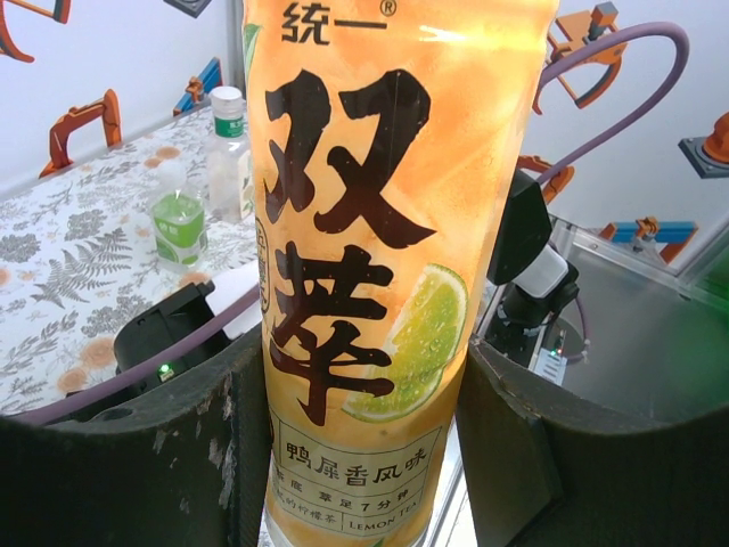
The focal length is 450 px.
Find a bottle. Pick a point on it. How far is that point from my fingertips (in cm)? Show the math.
Where the fingertips would meet: pixel (363, 330), depth ≈ 14.9 cm
Bottle: pixel (229, 145), depth ≈ 62.4 cm
Forward = object depth − fingertip depth = 62.4 − 14.9 = 47.5 cm
Right of the fingertips ≈ -18.5 cm
Down from the fingertips ≈ -20.0 cm
Total distance = √(forward² + right² + down²) = √(47.5² + (-18.5)² + (-20.0)²) = 54.8 cm
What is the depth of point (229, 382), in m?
0.096
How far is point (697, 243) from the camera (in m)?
0.785
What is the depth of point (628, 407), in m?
0.601
